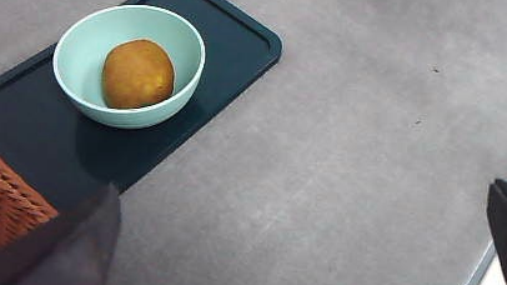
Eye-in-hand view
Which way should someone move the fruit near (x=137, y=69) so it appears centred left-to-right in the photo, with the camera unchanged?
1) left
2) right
2
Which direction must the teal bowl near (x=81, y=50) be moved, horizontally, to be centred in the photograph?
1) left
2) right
2
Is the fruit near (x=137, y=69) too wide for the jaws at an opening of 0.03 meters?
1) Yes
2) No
1
